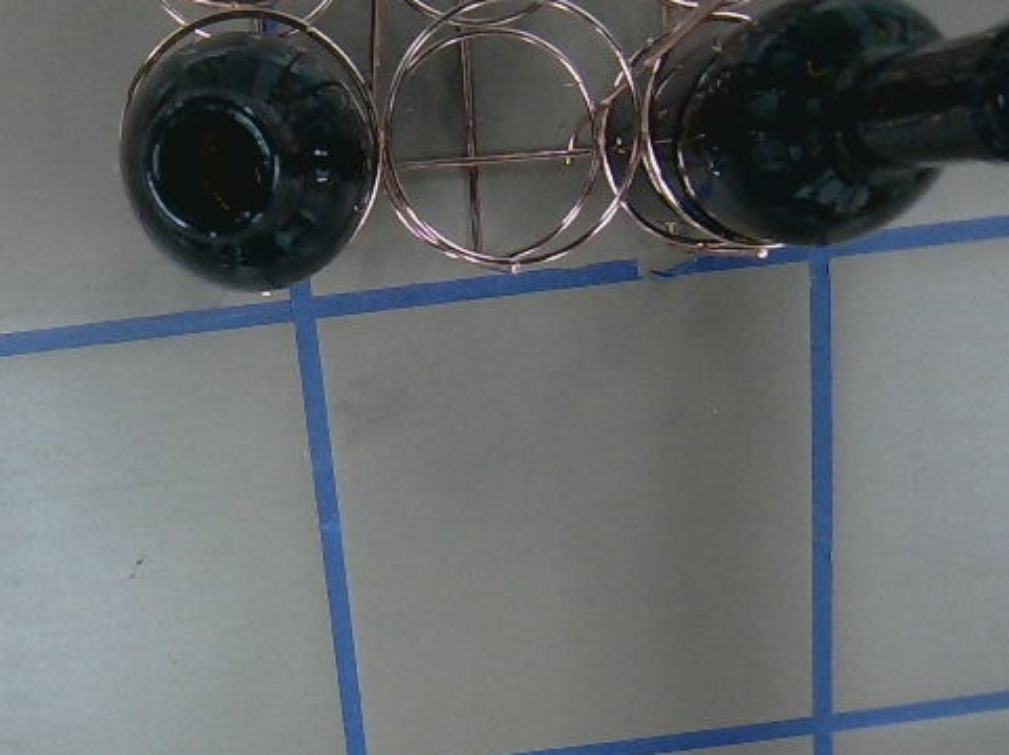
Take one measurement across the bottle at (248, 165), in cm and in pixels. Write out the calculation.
True size ~ 6.9 cm
Opposite edges: (248, 34), (248, 288)
Apparent size = 288 - 34 = 254 px
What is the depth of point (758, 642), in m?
0.48
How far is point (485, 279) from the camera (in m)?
0.44
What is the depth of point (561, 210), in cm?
43.4
